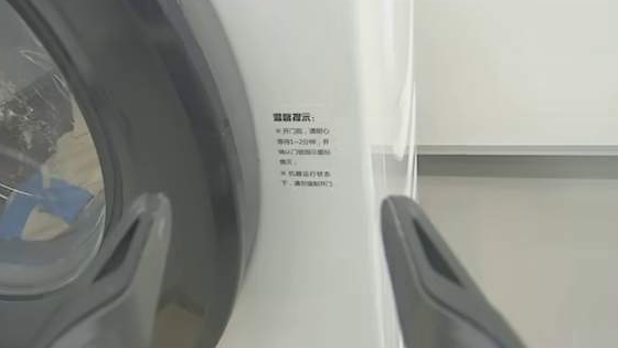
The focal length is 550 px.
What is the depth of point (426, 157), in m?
1.005
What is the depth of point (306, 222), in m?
0.295
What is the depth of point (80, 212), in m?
0.390
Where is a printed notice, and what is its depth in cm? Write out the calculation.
Location: (306, 143)
Edge pixels: (277, 152), (335, 147)
Size in the image = sqrt((335 - 277)**2 + (152 - 147)**2) = 58 px
Actual size ~ 2.8 cm
Depth = focal length * actual size / size in the image = 550 * 2.8 / 58 = 26.6 cm
